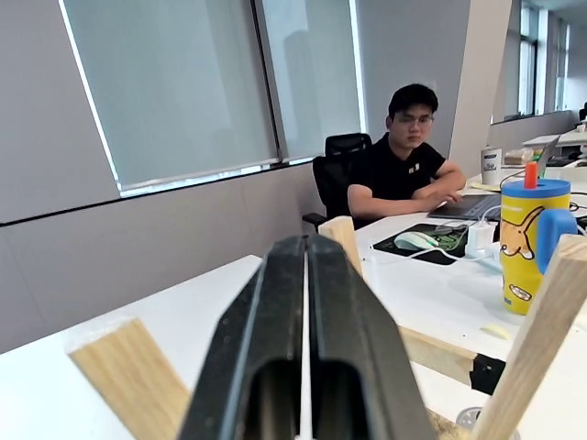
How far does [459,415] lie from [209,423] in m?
0.34

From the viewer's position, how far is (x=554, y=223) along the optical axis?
330 mm

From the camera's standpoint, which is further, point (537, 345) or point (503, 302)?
point (503, 302)

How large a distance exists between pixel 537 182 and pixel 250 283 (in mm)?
459

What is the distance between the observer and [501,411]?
144 millimetres

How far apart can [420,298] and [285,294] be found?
49.7 cm

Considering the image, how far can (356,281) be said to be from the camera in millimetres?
67

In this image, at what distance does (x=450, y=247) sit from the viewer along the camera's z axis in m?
0.65

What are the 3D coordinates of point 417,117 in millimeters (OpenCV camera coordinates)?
(449, -431, 1037)

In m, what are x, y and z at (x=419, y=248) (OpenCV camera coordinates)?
(0.300, 0.037, 0.680)

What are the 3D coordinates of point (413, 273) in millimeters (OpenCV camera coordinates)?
(242, 83, 579)

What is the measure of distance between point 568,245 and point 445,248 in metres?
0.58

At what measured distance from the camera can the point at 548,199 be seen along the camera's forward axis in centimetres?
34.9

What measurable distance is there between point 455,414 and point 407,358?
319 mm

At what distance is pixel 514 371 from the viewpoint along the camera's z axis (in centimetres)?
13.5

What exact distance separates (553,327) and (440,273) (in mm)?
472

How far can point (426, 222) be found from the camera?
83.7 centimetres

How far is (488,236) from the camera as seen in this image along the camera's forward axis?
1.923ft

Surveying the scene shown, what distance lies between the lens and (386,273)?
0.60 metres
